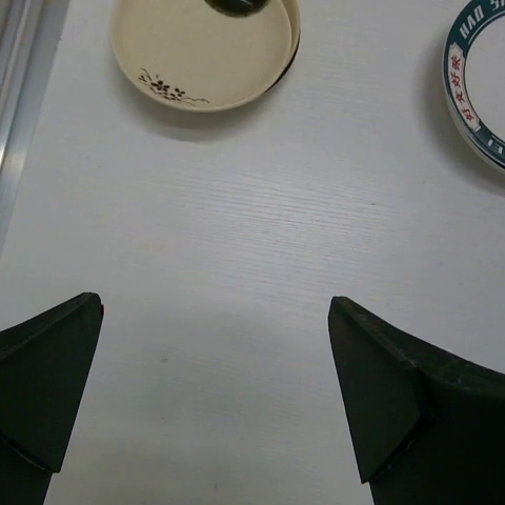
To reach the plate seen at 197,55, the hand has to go left.
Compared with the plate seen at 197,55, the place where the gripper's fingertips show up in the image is lower.
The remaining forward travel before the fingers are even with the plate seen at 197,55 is 0.285 m.
